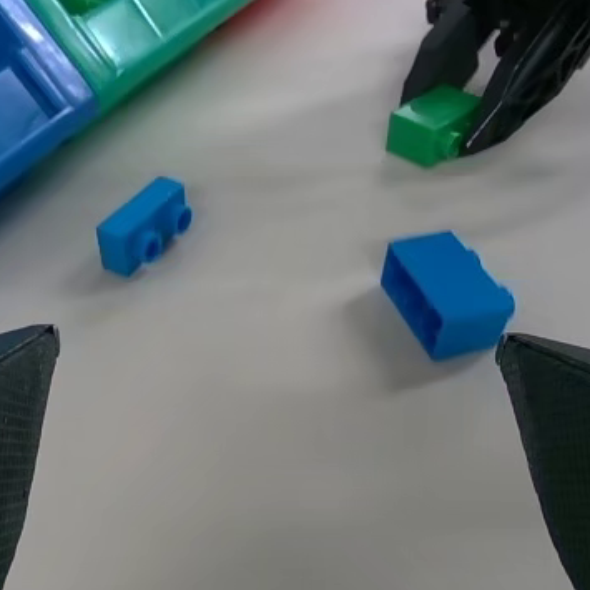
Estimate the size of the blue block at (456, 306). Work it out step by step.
Actual size: about 3.8 cm
Edge pixels: (410, 238), (486, 349)
Size in the image = sqrt((486 - 410)^2 + (349 - 238)^2) = 135 px
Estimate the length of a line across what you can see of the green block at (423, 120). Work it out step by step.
Actual size: about 2.6 cm
Edge pixels: (397, 110), (462, 136)
Size in the image = sqrt((462 - 397)^2 + (136 - 110)^2) = 70 px
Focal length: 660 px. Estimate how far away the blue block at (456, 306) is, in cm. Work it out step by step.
Distance from the camera = focal length * actual size / size in the image = 660 * 3.8 / 135 = 18.6 cm
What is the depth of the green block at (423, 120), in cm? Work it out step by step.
Distance from the camera = focal length * actual size / size in the image = 660 * 2.6 / 70 = 24.5 cm
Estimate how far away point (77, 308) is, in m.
0.198
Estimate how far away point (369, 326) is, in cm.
19.0
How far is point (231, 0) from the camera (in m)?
0.290
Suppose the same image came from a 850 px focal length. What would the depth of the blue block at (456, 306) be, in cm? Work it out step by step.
Distance from the camera = focal length * actual size / size in the image = 850 * 3.8 / 135 = 23.9 cm
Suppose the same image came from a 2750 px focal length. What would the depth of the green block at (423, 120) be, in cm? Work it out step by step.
Distance from the camera = focal length * actual size / size in the image = 2750 * 2.6 / 70 = 102.1 cm
